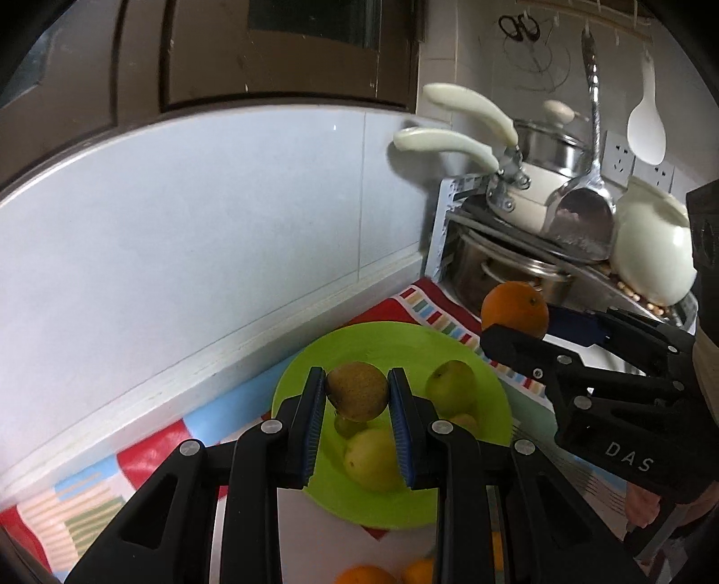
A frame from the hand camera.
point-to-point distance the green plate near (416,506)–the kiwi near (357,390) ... 13.7 cm
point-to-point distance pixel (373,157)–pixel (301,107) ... 10.2 cm
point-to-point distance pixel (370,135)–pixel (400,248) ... 17.4 cm
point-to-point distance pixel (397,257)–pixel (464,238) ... 10.0 cm
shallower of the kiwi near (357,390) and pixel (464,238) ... the kiwi near (357,390)
